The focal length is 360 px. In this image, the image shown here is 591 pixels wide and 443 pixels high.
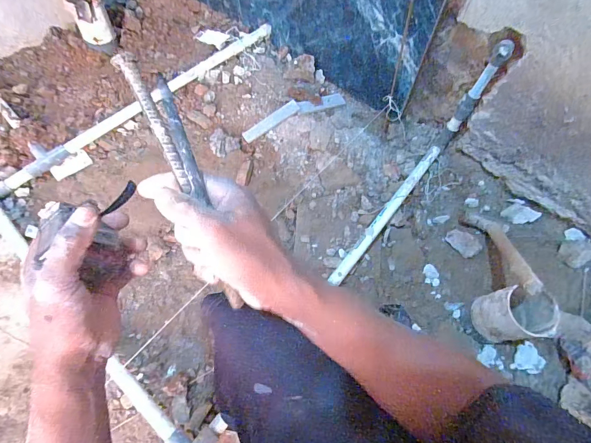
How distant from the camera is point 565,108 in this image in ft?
2.237

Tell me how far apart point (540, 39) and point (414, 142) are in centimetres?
36.6

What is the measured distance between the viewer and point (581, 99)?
25.71 inches

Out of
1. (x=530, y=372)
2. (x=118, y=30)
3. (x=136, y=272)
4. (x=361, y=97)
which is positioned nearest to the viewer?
(x=136, y=272)

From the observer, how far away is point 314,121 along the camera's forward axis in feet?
3.182

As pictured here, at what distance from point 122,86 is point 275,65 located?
0.435 m

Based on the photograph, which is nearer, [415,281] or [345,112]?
[415,281]

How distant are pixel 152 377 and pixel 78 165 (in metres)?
0.575

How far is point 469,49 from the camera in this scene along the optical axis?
744 mm

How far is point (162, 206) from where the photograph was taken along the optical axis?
26.9cm

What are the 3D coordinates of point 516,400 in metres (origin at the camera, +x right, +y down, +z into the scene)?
(0.173, 0.140, 0.279)

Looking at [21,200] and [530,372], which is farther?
[21,200]

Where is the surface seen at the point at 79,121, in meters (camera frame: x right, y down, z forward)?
(-0.559, -0.259, 0.924)

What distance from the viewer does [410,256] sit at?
86.4 centimetres

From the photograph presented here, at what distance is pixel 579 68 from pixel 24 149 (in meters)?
1.192

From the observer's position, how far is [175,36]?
114.3 centimetres

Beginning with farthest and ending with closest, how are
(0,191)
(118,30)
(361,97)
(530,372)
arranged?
(118,30) → (361,97) → (0,191) → (530,372)

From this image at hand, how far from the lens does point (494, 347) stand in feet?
2.541

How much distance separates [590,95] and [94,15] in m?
1.197

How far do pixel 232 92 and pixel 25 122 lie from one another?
21.04 inches

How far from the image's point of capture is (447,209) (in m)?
0.928

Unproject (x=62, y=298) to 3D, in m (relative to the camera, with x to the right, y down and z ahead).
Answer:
(-0.167, 0.055, 0.256)

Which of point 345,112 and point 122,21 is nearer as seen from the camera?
point 345,112
